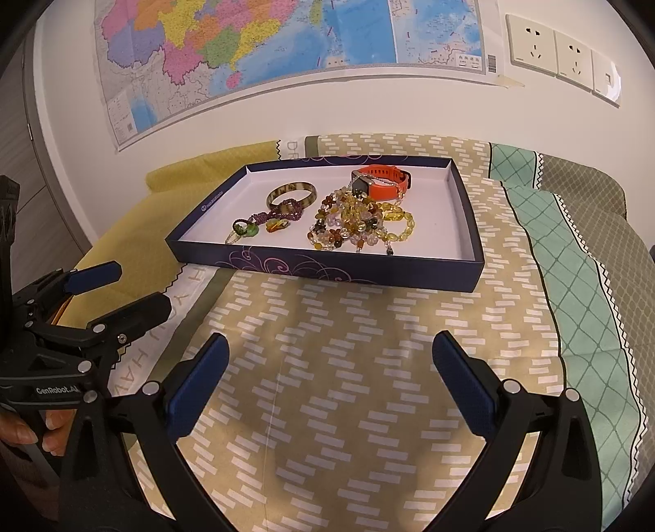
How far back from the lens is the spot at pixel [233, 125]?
about 40.5 cm
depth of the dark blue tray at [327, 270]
about 19.0 cm
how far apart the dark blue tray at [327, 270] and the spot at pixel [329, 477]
about 14.2 cm
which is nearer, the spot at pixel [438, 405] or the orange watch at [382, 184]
the spot at pixel [438, 405]
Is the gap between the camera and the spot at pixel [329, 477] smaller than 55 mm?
nope
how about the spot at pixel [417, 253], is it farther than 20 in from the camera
nope
